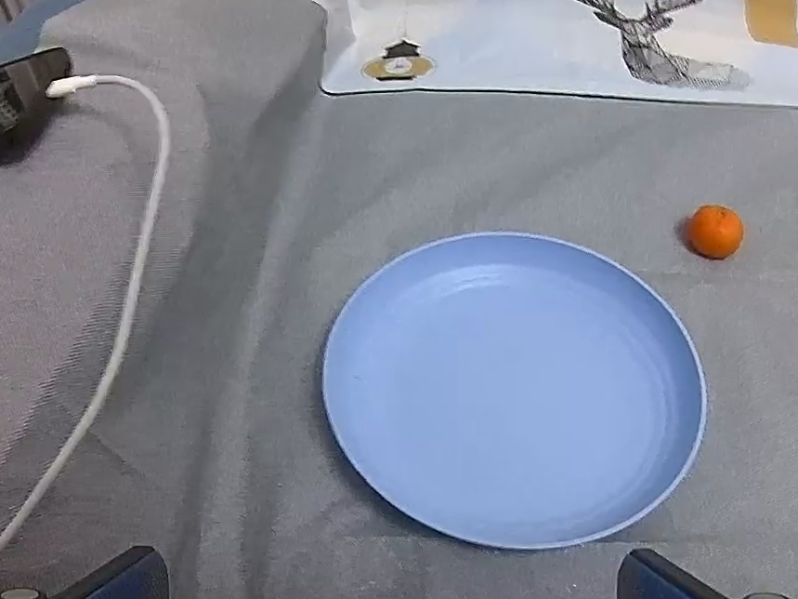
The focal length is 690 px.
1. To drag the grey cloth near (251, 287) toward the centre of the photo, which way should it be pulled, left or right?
right
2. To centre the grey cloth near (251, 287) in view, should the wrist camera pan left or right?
left
